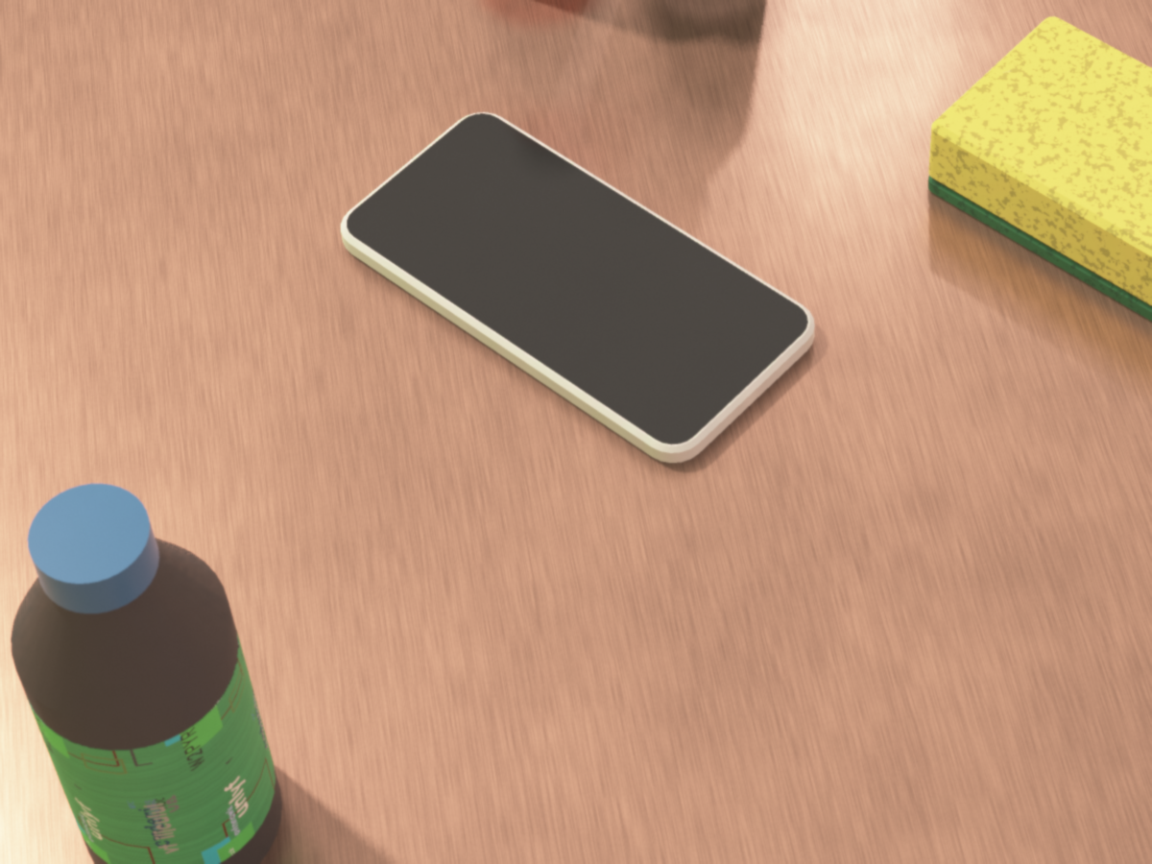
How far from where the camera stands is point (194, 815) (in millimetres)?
741

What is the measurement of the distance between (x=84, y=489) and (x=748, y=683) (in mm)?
215

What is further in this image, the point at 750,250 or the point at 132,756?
the point at 750,250

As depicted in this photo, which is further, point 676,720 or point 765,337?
point 765,337

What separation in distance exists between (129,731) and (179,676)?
0.063ft

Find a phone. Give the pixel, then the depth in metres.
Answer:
[580, 285], 0.892 metres

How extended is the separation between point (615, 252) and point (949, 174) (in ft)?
0.36

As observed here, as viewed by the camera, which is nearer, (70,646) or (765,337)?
(70,646)

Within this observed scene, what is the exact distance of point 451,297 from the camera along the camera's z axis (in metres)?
0.89

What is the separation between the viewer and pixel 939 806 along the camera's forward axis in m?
0.78

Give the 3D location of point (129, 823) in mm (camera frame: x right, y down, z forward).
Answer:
(-118, 103, 739)

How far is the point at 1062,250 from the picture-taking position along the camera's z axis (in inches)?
34.94

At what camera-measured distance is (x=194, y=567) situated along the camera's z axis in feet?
2.34

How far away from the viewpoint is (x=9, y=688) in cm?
82.0

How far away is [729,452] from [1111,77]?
18.0 centimetres

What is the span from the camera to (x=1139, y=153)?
34.71 inches

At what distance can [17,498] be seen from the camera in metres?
0.86

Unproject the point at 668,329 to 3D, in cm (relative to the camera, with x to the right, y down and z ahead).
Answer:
(2.9, -3.2, 87.8)
